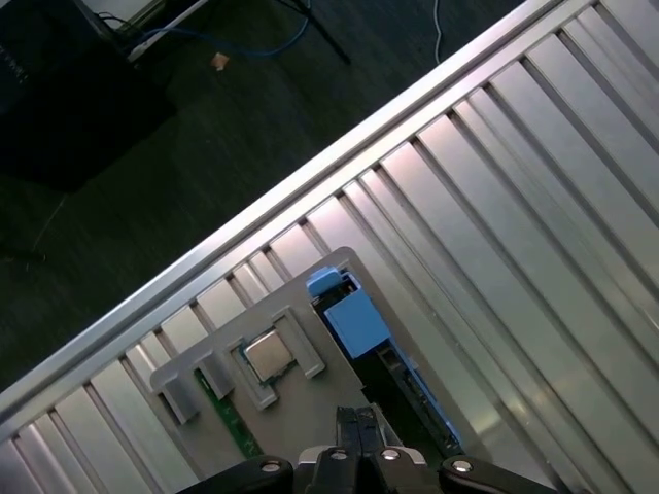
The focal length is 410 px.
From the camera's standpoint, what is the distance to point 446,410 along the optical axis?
0.327 m

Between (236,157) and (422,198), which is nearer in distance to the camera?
(422,198)

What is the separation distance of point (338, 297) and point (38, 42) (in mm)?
1032

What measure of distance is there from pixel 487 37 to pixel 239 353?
1.124 feet

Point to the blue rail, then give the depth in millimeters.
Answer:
(355, 322), 186 millimeters

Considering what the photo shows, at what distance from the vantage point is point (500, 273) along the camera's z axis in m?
0.337

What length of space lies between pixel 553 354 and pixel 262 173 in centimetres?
98.8

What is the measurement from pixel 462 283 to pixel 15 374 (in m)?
1.402

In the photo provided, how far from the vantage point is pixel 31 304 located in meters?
1.212

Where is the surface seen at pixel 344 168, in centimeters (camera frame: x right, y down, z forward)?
(1.3, -7.2, 35.2)

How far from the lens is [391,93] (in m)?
1.188

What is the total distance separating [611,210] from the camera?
33.5cm

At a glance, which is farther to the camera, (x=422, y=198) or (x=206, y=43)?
(x=206, y=43)

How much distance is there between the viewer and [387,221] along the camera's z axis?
0.347m

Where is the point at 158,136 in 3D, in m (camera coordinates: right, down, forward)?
(-0.516, -0.346, 1.216)

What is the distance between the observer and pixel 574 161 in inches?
13.37

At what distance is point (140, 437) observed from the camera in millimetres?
344
